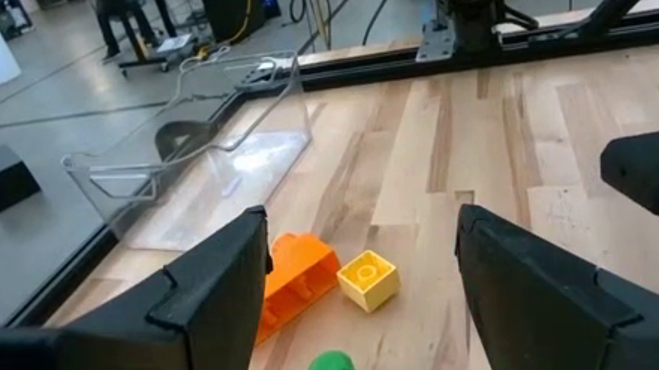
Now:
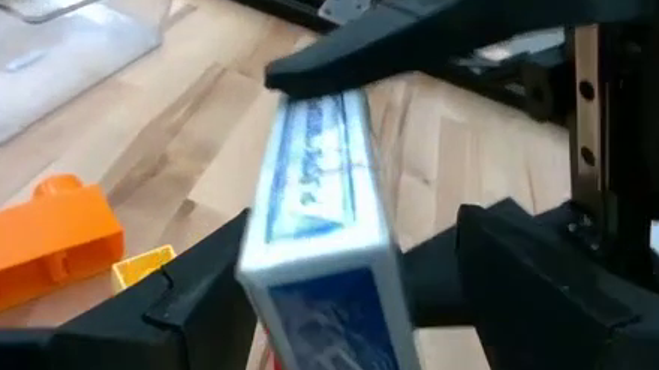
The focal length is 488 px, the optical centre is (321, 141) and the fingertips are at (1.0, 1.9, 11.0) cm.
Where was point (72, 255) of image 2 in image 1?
[309, 277]
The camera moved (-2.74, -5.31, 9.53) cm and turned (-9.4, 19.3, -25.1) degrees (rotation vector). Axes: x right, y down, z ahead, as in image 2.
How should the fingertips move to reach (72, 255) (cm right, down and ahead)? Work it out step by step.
Same point in image 1: (309, 277)
Lens distortion: small
With the camera's turn undone = (309, 277) rotated by (9.4, -19.3, 25.1) degrees = (101, 148)
Parallax in y = 148 - 255 = -107 px
Pixels from centre = 148 - 141 = 7 px
Depth = (focal length × move down - pixels from centre × move ahead) / parallax = (488 × (-5.31) - 7 × 9.53) / (-107) = (-2591.28 - 66.71) / (-107) = -2657.99 / (-107) = 24.8 cm
Right of the camera ≈ -12.8 cm
Down from the camera ≈ 5.9 cm
From the fingertips = (right, down, depth) - fingertips = (-12.8, 5.9, 24.8) - (1.0, 1.9, 11.0) = (-13.8, 4.0, 13.8) cm
Between the fingers? no
